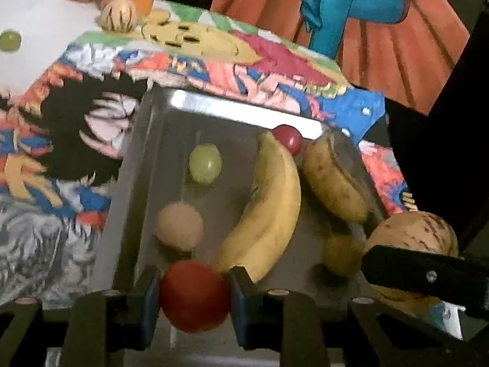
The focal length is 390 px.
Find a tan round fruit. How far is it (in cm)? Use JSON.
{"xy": [180, 226], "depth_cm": 21.4}
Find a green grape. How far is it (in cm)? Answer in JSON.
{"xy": [205, 161], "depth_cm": 27.1}
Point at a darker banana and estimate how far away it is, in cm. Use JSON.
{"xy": [333, 174], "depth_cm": 27.9}
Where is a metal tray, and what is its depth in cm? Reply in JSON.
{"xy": [138, 153], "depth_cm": 27.1}
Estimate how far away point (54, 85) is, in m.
0.34
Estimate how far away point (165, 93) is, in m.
0.35
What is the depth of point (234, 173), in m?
0.30
